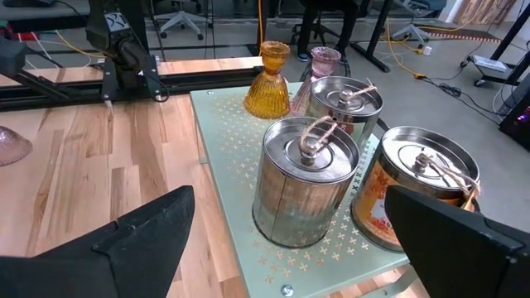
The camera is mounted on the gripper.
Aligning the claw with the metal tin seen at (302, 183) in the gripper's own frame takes 1.2 centimeters right and 3.1 centimeters down.
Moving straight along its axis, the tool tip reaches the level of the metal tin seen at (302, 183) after 6.9 centimeters.
